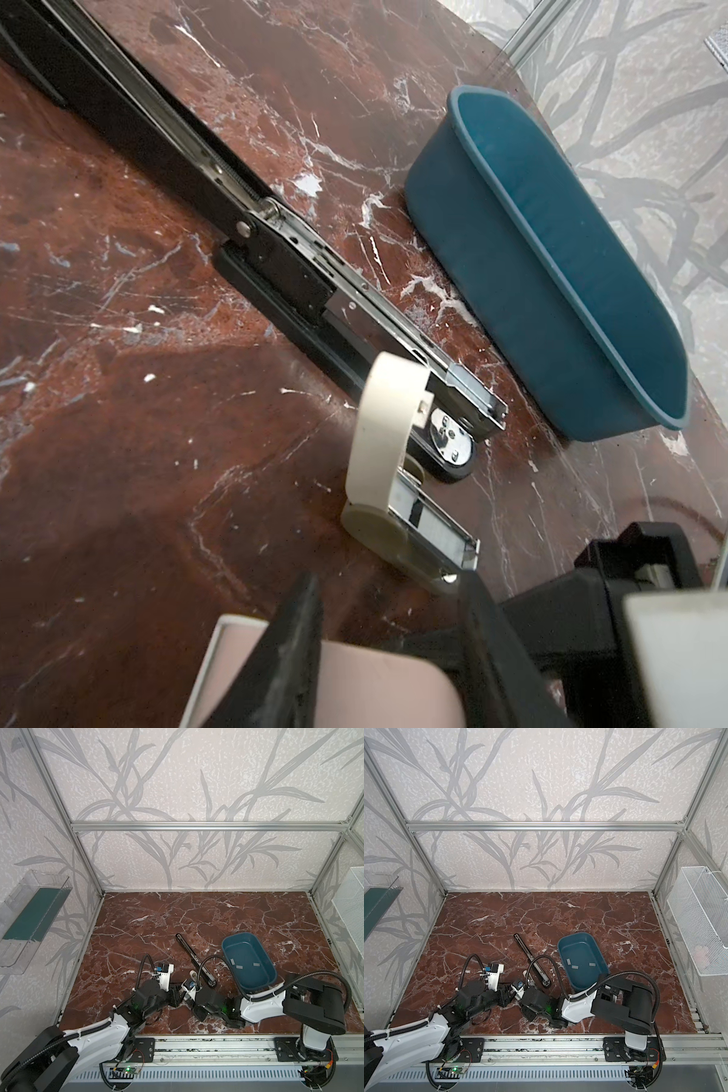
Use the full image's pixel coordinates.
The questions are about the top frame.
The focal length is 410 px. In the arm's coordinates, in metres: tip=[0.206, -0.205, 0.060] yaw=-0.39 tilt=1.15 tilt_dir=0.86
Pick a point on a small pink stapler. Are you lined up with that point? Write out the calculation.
Small pink stapler: at (361, 680)
Where the gripper would land if it went straight down: (279, 614)
Offset right in the image ≈ -0.006 m, after correcting for the viewing angle (in raw pixels, the point is right of the landing spot)
Offset up in the image ≈ -0.014 m
Image right, in the arm's axes = (cos(yaw), sin(yaw)) = (cos(-0.39), sin(-0.39)) = (0.925, -0.380)
Image up, in the arm's axes = (-sin(yaw), cos(yaw)) = (0.380, 0.925)
Move = offset right · image right + offset up · image up = -0.006 · (0.925, -0.380) + (-0.014) · (0.380, 0.925) = (-0.011, -0.011) m
New position = tip + move = (0.206, -0.205) + (-0.011, -0.011) = (0.195, -0.216) m
Length of the move = √((-0.011)² + (-0.011)²) = 0.016 m
Lined up (within 0.02 m)? 0.016 < 0.02, so yes
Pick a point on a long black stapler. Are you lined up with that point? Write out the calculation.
Long black stapler: at (185, 177)
Where the gripper would land if it went straight down: (279, 614)
Offset right in the image ≈ -0.069 m
Offset up in the image ≈ 0.134 m
Image right, in the arm's axes = (cos(yaw), sin(yaw)) = (cos(-0.39), sin(-0.39)) = (0.925, -0.380)
Image up, in the arm's axes = (-sin(yaw), cos(yaw)) = (0.380, 0.925)
Move = offset right · image right + offset up · image up = -0.069 · (0.925, -0.380) + 0.134 · (0.380, 0.925) = (-0.013, 0.150) m
New position = tip + move = (0.206, -0.205) + (-0.013, 0.150) = (0.193, -0.055) m
Length of the move = √((-0.013)² + 0.150²) = 0.151 m
Lined up (within 0.02 m)? 0.151 ≥ 0.02, so no
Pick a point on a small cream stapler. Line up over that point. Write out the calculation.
Small cream stapler: at (384, 454)
Where the gripper would land if it went straight down: (279, 614)
Offset right in the image ≈ 0.005 m
Offset up in the image ≈ 0.036 m
Image right, in the arm's axes = (cos(yaw), sin(yaw)) = (cos(-0.39), sin(-0.39)) = (0.925, -0.380)
Image up, in the arm's axes = (-sin(yaw), cos(yaw)) = (0.380, 0.925)
Move = offset right · image right + offset up · image up = 0.005 · (0.925, -0.380) + 0.036 · (0.380, 0.925) = (0.018, 0.031) m
New position = tip + move = (0.206, -0.205) + (0.018, 0.031) = (0.224, -0.174) m
Length of the move = √(0.018² + 0.031²) = 0.036 m
Lined up before moving (within 0.02 m)? 0.036 ≥ 0.02, so no
